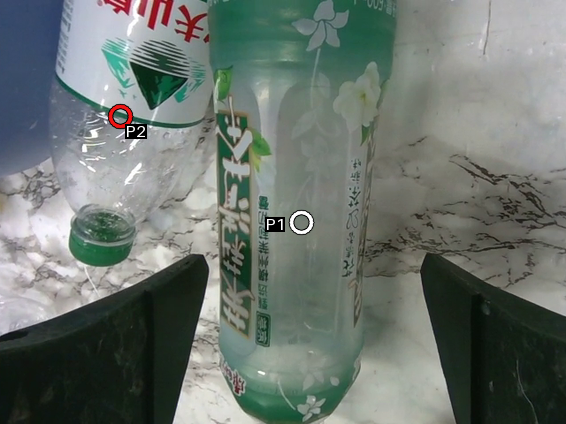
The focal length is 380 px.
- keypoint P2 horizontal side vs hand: left
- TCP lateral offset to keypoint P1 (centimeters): 0.3 left
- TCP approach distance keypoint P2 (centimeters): 4.8
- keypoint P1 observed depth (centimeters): 13.2
